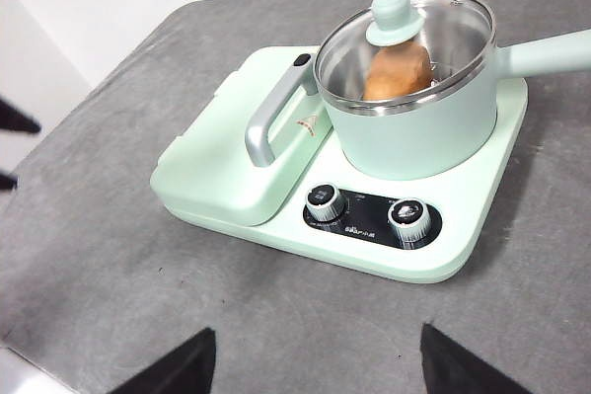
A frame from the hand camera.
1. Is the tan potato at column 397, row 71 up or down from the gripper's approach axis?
up
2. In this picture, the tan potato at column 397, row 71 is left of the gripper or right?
right
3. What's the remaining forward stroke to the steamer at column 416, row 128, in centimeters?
26.8cm
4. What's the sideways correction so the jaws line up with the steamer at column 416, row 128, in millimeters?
82mm right
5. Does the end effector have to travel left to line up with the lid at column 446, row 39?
no
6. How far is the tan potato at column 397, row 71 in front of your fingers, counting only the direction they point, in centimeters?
30.4cm
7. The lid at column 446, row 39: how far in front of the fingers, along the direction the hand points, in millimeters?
332mm
